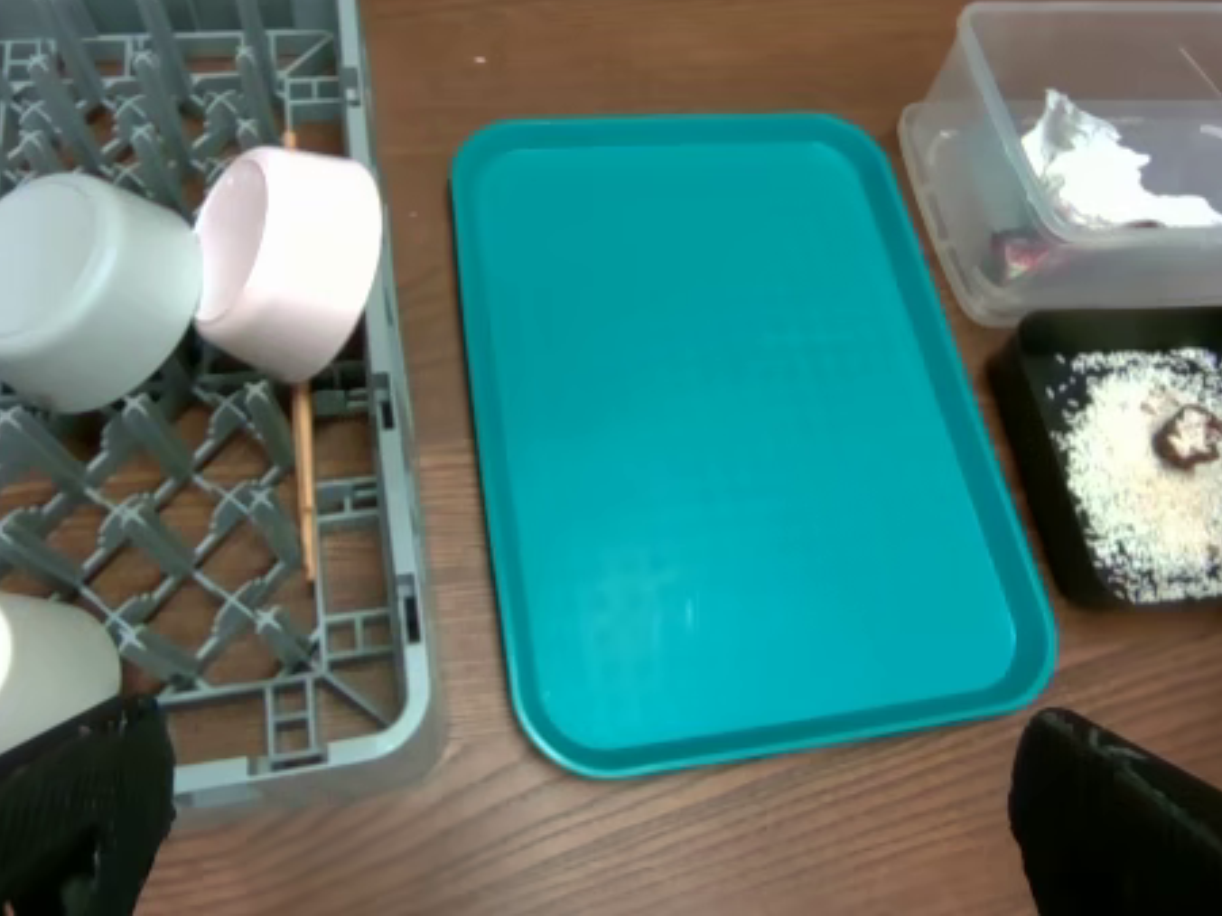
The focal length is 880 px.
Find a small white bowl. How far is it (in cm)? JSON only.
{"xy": [288, 223], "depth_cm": 39.3}
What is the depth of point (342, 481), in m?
0.455
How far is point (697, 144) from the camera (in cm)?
61.1
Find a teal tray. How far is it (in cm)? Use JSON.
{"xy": [770, 594], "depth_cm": 48.5}
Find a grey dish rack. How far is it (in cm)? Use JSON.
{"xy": [109, 66], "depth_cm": 55.7}
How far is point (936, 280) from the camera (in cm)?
59.3
